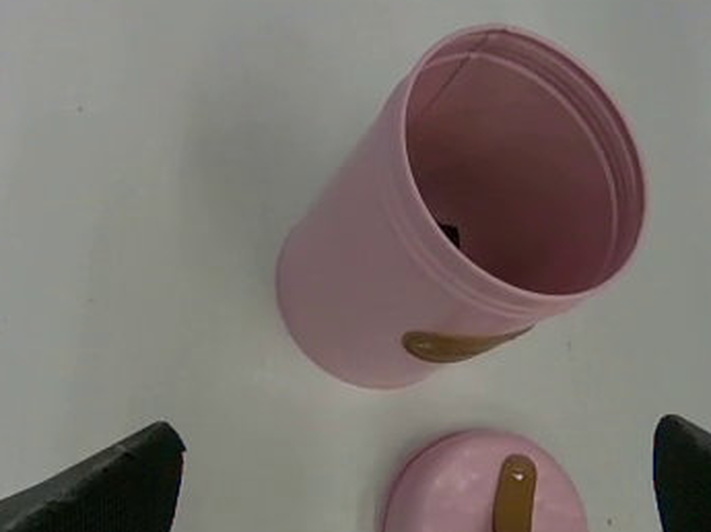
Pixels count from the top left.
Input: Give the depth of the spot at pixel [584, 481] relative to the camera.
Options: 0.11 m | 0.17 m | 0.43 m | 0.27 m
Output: 0.43 m
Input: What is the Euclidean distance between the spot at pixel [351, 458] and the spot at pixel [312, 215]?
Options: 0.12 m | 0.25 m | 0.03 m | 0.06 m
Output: 0.12 m
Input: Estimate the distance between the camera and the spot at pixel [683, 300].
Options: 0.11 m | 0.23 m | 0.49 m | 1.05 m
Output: 0.49 m
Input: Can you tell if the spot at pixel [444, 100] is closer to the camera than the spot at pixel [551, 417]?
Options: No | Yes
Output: Yes
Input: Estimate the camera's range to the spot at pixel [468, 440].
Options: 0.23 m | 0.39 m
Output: 0.39 m
